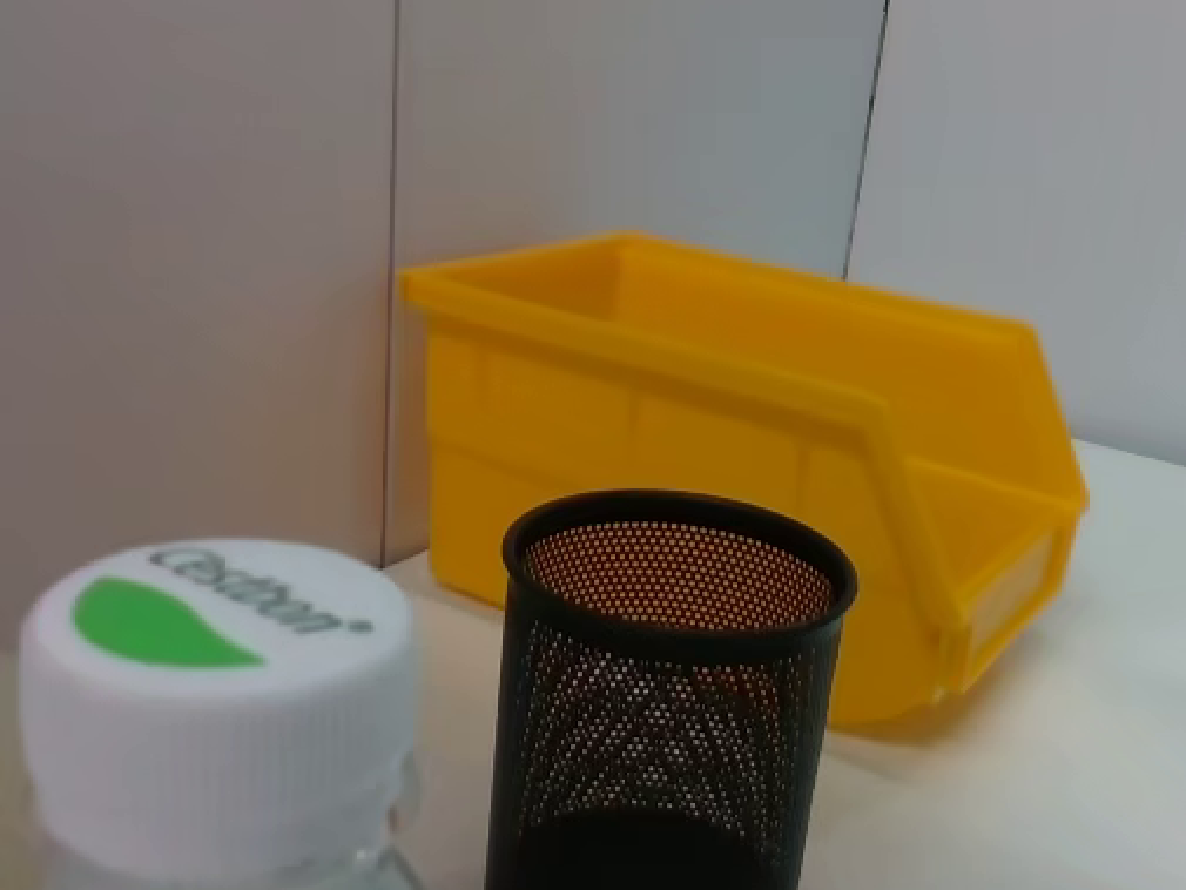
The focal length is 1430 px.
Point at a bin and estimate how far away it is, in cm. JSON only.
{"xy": [623, 360], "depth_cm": 45.0}
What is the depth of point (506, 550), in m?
0.321
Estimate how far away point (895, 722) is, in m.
0.478
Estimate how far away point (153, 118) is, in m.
0.403
